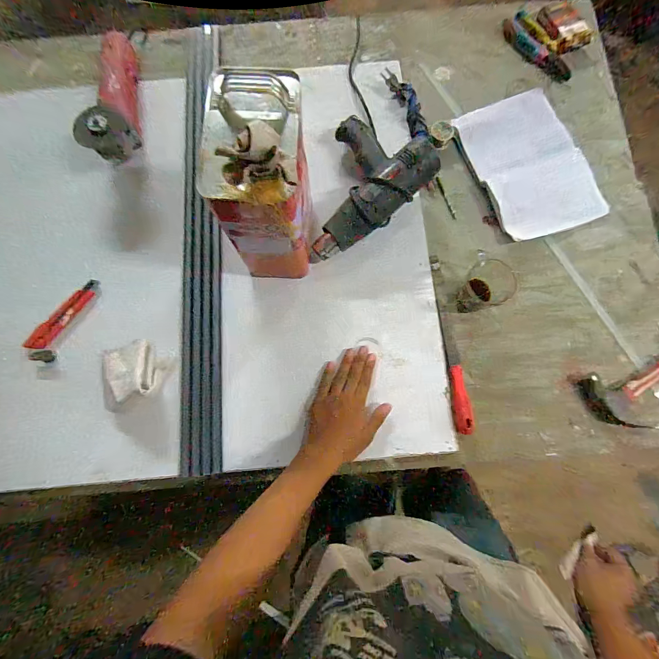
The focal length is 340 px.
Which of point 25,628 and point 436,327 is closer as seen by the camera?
point 25,628

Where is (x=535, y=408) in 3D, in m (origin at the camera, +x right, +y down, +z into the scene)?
(0.358, 0.137, 0.591)

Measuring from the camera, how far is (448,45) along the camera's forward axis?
27.63 inches

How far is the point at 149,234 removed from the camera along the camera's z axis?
0.68 meters

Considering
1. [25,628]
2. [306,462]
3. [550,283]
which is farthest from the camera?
[550,283]

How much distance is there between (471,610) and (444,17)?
99.5 cm

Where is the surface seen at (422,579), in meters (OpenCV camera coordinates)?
(0.097, 0.262, 0.357)

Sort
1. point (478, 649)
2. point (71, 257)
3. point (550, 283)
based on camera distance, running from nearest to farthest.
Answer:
point (478, 649)
point (550, 283)
point (71, 257)

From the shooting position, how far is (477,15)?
0.72m

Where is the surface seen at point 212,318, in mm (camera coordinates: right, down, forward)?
(-197, -19, 574)

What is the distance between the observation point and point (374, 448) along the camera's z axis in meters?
0.52

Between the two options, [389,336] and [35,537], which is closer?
[35,537]

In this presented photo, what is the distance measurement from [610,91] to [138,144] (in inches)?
36.00

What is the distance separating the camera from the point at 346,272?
57.6 cm

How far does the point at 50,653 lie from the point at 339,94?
839 millimetres

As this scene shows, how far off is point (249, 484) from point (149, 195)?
0.56m

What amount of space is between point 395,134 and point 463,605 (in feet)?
2.33

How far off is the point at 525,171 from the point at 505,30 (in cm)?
33.1

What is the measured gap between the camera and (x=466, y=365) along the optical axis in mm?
579

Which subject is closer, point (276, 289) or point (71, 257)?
point (276, 289)

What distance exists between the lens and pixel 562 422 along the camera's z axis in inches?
22.53

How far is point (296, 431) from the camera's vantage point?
0.56 metres

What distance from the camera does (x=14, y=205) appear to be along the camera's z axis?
0.73 m
